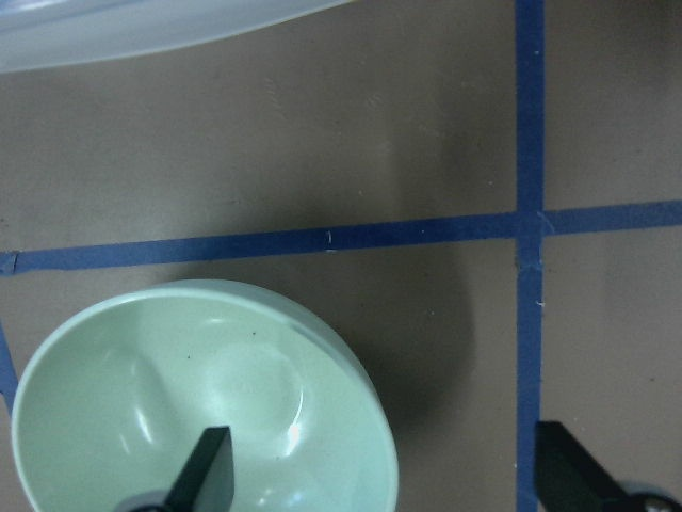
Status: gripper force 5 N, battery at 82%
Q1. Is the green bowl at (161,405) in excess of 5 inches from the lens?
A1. Yes

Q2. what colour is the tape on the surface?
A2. The tape is blue.

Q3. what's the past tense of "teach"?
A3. Taught

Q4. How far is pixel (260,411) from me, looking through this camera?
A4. 8.8 inches

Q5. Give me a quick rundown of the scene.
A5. An empty pale bowl sits at the lower left on a flat, dull surface marked with crossing strips of tape. The edge of a pale, smooth object shows at the top left. Two dark gripper fingers poke in from the bottom of the view.

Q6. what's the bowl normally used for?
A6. Holding or serving food

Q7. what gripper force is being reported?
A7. The reported gripper force is 5 N.

